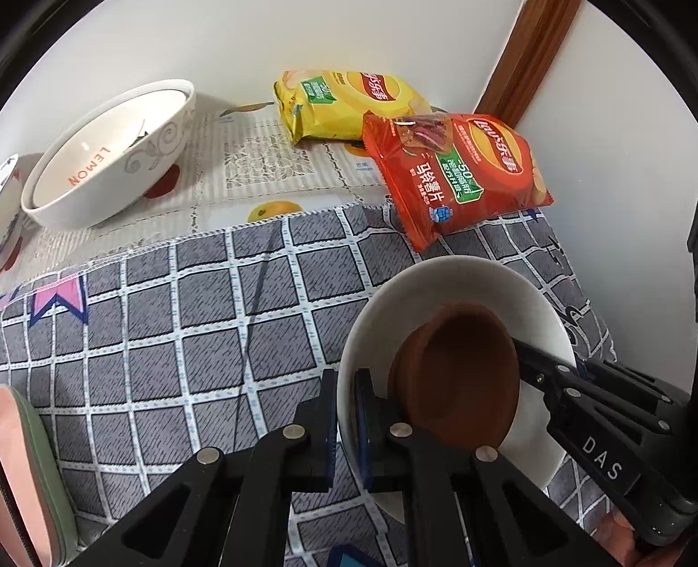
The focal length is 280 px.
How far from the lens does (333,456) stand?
69mm

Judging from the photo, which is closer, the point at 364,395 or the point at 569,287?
the point at 364,395

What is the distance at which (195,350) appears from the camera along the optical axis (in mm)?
140

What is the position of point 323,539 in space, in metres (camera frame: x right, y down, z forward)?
(-0.013, 0.134, 0.099)

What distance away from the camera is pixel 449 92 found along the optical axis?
353mm

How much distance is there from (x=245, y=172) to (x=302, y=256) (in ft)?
0.354

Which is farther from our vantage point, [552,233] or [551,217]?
[551,217]

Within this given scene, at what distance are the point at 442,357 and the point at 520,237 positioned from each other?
19.8 centimetres

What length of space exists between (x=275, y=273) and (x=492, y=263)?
12.5 centimetres

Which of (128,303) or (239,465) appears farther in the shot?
(128,303)

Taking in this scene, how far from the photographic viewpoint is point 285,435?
71 mm

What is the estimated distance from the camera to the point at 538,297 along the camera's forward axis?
119 mm

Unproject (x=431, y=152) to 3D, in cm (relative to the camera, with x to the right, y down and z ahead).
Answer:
(5.9, -9.5, 17.7)

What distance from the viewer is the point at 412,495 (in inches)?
1.96

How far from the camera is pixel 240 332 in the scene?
0.150 meters

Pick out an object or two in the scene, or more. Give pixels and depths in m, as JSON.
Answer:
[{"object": "checked cloth", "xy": [169, 332], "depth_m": 0.142}, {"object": "brown dish", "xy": [457, 377], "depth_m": 0.117}, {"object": "white bowl", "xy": [439, 282], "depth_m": 0.126}]

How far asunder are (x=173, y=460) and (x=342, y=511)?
0.325 ft

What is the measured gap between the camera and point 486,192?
18.6 centimetres
